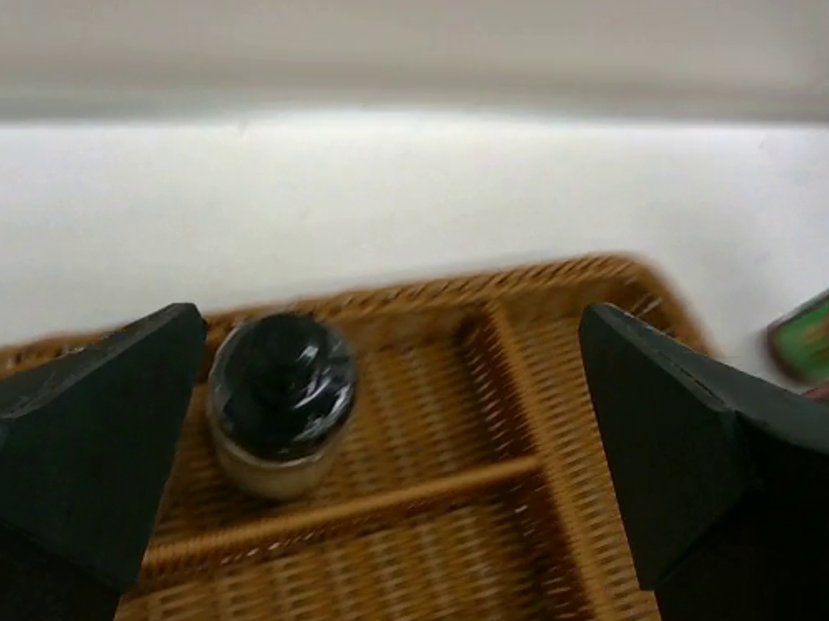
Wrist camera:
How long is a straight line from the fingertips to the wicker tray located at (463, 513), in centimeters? roughly 24.0 cm
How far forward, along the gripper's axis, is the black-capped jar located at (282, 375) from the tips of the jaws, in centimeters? roughly 3.9 cm
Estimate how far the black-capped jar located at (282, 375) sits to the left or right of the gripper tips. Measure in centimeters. left by 4.4 cm
